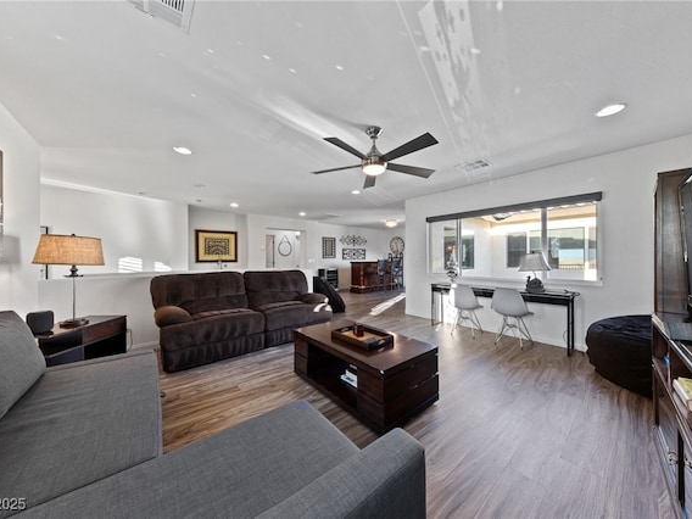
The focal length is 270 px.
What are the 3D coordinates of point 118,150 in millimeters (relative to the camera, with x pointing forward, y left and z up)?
(2897, 2461, 1180)

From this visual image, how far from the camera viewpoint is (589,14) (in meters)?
1.31

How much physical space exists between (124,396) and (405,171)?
2.62m

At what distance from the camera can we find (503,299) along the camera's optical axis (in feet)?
11.7

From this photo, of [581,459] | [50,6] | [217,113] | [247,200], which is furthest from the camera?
[247,200]

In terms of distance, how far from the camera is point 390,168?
2.58 metres

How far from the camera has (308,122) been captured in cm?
230

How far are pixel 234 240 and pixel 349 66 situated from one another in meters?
6.22

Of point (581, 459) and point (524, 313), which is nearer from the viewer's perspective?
point (581, 459)

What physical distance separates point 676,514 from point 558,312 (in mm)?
2711

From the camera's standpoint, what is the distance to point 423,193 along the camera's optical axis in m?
4.88

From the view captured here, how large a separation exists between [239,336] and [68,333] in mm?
1495

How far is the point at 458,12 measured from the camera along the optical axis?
1320mm

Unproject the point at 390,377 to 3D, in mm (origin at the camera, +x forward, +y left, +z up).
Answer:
(1792, -300, -793)

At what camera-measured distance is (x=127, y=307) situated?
130 inches

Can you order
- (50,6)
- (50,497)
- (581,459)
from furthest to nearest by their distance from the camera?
(581,459) > (50,6) > (50,497)

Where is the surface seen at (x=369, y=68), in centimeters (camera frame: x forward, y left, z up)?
(166, -15, 119)

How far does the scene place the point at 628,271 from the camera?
119 inches

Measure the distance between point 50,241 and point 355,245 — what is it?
809 cm

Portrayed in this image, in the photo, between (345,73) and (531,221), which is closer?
(345,73)

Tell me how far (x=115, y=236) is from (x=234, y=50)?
508 centimetres

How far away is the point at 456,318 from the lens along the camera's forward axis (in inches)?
188

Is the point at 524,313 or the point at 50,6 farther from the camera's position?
the point at 524,313
